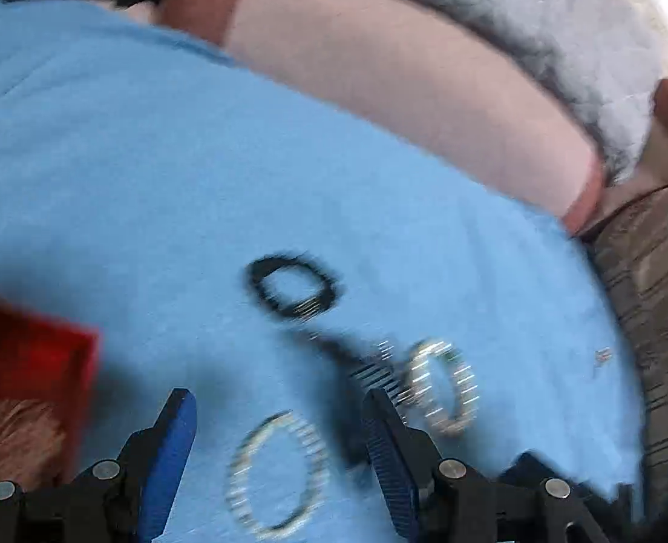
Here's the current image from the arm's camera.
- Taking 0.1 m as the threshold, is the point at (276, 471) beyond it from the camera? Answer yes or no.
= Yes.
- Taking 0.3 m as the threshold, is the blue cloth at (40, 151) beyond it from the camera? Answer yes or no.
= No.
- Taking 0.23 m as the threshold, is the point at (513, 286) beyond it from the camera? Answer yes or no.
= Yes.
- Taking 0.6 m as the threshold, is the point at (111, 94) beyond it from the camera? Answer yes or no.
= No.
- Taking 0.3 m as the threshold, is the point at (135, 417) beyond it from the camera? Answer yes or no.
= No.
